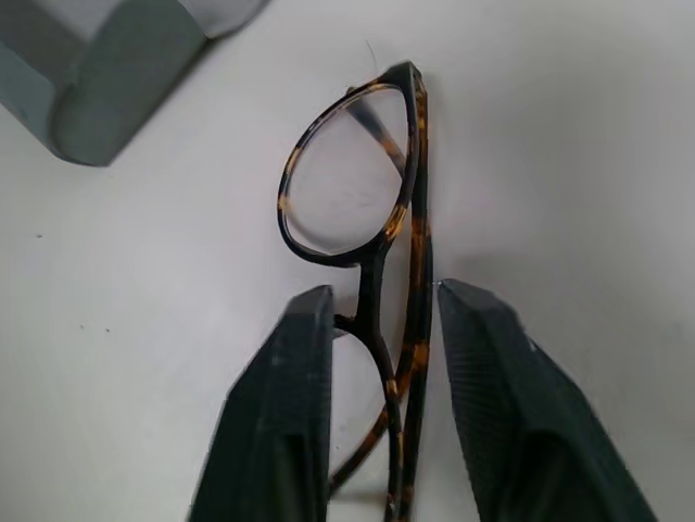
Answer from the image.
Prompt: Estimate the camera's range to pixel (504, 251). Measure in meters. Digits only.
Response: 0.127

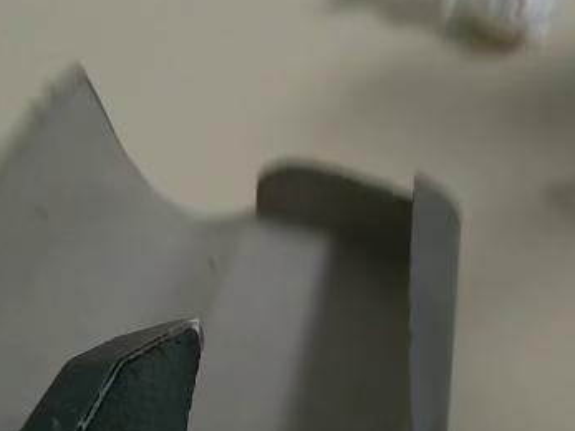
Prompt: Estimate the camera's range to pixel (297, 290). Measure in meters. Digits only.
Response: 0.188

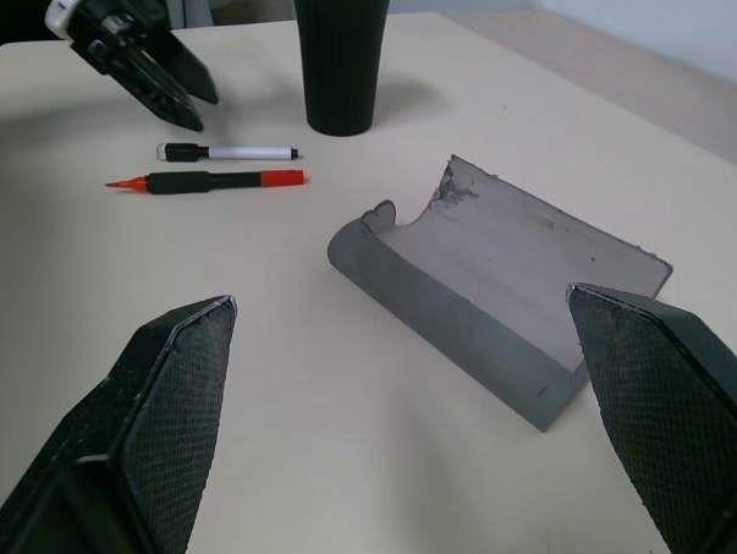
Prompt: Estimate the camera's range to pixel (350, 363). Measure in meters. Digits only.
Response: 0.247

